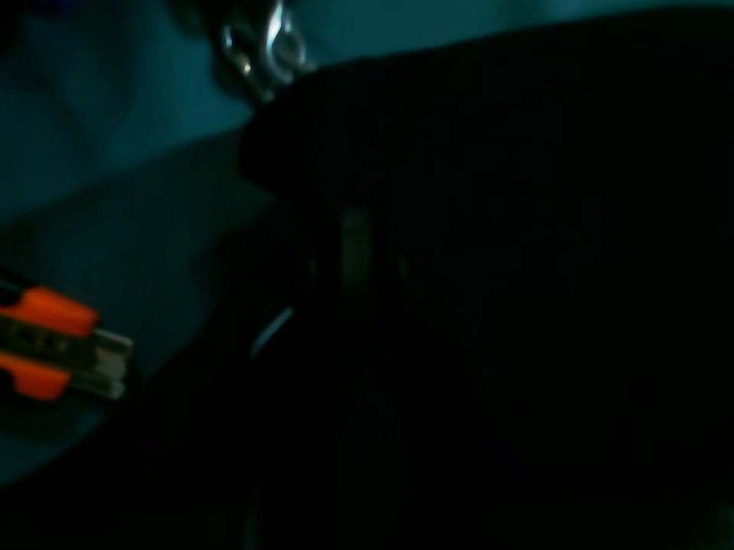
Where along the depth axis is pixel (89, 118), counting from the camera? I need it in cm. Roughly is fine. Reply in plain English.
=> Along the camera's viewing axis, pixel (89, 118) is 12 cm out.
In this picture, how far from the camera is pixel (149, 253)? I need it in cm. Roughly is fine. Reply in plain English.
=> Pixel (149, 253) appears at a camera distance of 13 cm.
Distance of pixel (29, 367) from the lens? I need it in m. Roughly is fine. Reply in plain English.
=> The estimated depth of pixel (29, 367) from the camera is 0.11 m.
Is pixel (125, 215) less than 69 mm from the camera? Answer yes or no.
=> no
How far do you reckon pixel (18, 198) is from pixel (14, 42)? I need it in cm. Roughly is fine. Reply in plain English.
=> The distance separating pixel (18, 198) and pixel (14, 42) is roughly 4 cm.
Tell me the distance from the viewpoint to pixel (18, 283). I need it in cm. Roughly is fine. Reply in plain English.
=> Measured from the camera, pixel (18, 283) is 11 cm away.
